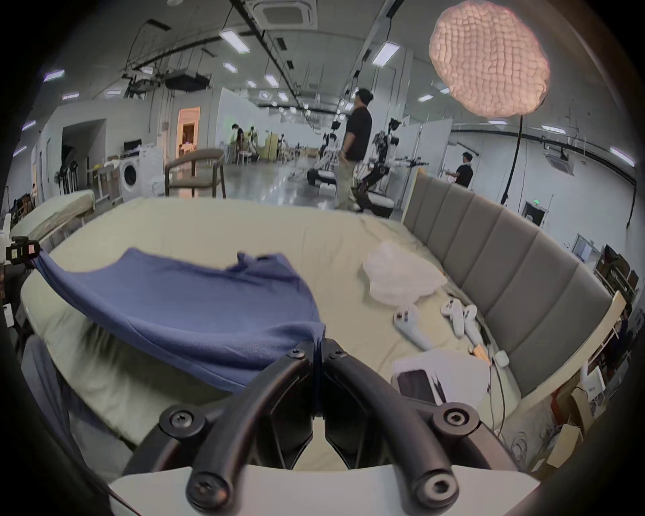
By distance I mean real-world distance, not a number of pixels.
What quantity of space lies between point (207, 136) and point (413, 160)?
23.089 feet

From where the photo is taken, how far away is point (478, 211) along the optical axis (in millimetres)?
548

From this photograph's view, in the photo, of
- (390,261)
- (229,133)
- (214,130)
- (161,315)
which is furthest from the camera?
(229,133)

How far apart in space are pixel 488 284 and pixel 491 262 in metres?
0.073

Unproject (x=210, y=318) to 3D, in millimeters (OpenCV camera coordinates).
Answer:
(-247, 131, 359)

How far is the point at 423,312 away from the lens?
49.7 centimetres

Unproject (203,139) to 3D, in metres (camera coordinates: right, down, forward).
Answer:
(-4.442, -4.437, 5.288)

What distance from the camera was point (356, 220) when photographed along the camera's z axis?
102.9 centimetres

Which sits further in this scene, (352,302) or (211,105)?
(211,105)

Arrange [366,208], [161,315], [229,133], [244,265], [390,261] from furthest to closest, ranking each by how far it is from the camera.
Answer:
[229,133] > [366,208] > [390,261] > [244,265] > [161,315]

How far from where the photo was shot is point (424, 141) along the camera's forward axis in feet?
8.236

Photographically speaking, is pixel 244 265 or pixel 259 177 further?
pixel 259 177

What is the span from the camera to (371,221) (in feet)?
3.443

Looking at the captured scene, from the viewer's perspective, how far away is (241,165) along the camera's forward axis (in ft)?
18.583

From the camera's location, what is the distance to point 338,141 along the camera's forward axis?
3579 mm

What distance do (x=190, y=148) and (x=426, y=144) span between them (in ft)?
25.748

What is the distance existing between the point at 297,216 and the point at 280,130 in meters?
7.346

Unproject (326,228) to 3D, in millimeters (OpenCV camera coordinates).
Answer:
(17, -135, 861)

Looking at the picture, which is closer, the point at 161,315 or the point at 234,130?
the point at 161,315

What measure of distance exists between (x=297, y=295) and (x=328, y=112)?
8183mm

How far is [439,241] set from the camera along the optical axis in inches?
30.27

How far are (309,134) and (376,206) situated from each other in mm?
5697

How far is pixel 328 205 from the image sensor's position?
2.975m
